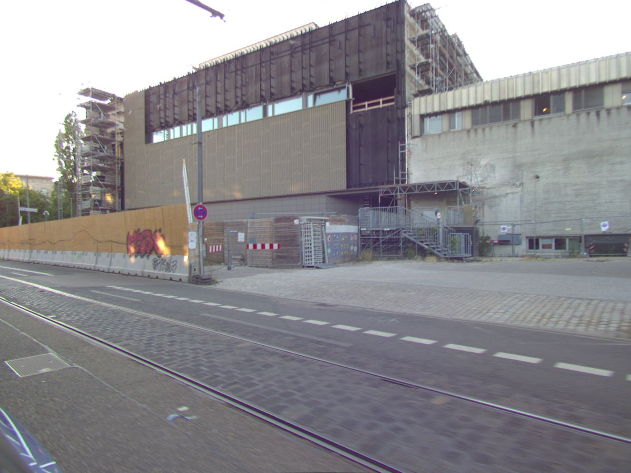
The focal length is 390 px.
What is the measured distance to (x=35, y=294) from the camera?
476 inches

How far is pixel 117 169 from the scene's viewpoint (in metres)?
52.4

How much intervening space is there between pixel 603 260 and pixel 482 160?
11.3 meters

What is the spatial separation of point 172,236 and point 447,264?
41.5 feet

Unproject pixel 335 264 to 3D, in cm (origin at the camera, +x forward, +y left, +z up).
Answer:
(2043, -102, -140)

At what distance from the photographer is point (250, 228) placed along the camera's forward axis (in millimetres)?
21276

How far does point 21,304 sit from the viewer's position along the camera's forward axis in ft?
33.6

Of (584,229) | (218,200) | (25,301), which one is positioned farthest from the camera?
(218,200)

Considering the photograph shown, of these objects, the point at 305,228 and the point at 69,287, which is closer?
the point at 69,287

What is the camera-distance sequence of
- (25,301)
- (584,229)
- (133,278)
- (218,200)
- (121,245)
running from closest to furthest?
1. (25,301)
2. (133,278)
3. (121,245)
4. (584,229)
5. (218,200)

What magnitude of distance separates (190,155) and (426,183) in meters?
28.3

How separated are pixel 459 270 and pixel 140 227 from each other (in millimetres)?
14187

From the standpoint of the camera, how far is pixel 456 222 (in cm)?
2487

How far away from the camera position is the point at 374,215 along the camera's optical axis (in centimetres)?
2454

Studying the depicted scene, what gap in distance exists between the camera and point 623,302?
333 inches

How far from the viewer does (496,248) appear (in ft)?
86.3

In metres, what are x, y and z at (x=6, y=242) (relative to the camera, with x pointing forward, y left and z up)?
(37.57, 28.74, -0.57)

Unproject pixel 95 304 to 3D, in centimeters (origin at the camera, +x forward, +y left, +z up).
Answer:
(981, 538, -163)

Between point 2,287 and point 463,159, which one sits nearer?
point 2,287

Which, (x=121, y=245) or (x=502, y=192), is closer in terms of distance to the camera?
(x=121, y=245)

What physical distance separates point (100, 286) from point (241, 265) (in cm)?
803

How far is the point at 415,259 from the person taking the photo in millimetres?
20698

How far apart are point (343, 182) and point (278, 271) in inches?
621
